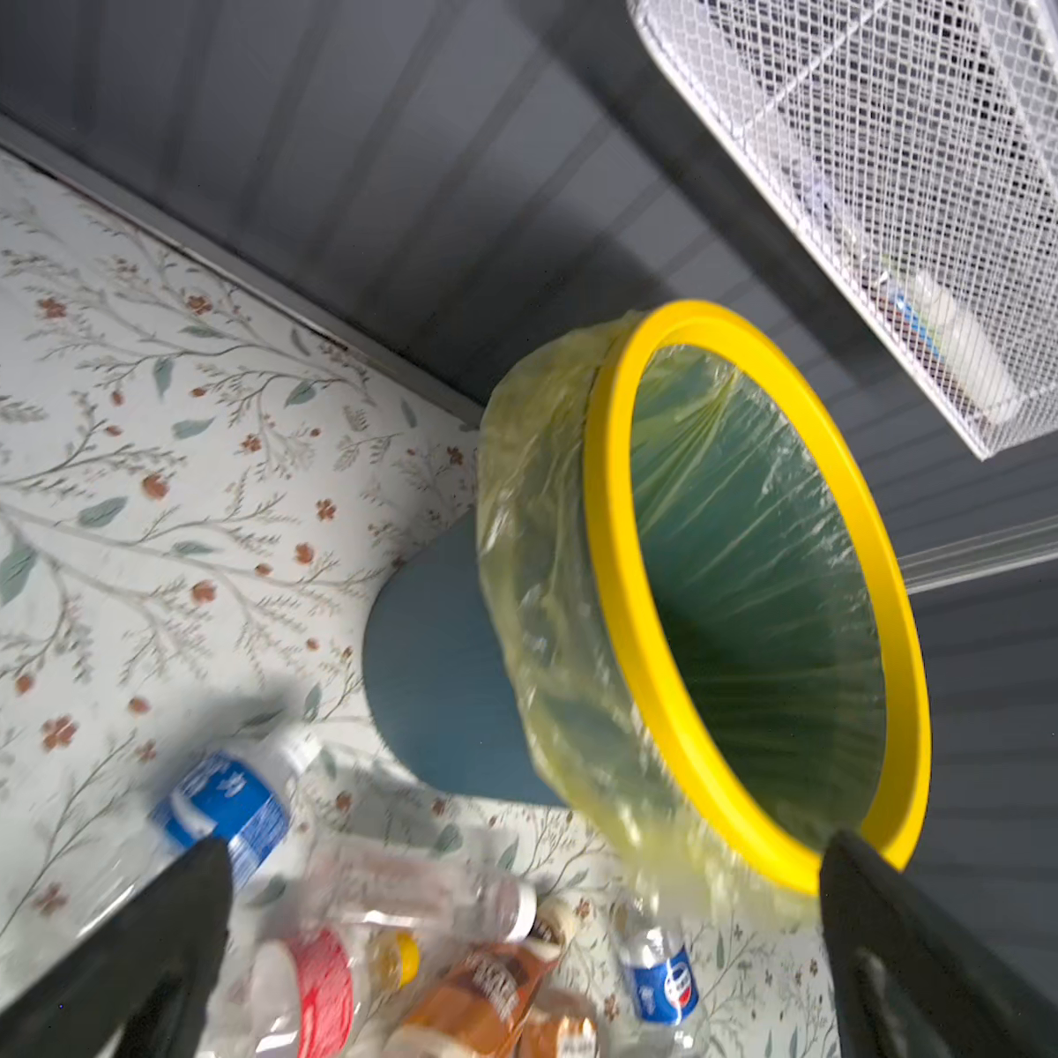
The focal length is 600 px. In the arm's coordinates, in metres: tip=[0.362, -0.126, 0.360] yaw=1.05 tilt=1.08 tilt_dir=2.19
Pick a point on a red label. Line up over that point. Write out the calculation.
Red label: at (320, 957)
Where the gripper would land: (142, 862)
Gap right in the image ~ 0.092 m
Gap up in the image ~ -0.046 m
Image right, in the arm's axes = (cos(yaw), sin(yaw)) = (cos(1.05), sin(1.05)) = (0.498, 0.867)
Image up, in the arm's axes = (-sin(yaw), cos(yaw)) = (-0.867, 0.498)
Move = gap right * image right + gap up * image up = 0.092 * (0.498, 0.867) + (-0.046) * (-0.867, 0.498) = (0.086, 0.057) m
Target = tip + move = (0.362, -0.126) + (0.086, 0.057) = (0.448, -0.069) m
Length of the move = sqrt(0.086**2 + 0.057**2) = 0.103 m
Already lined up (within 0.02 m)? 0.103 >= 0.02, so no
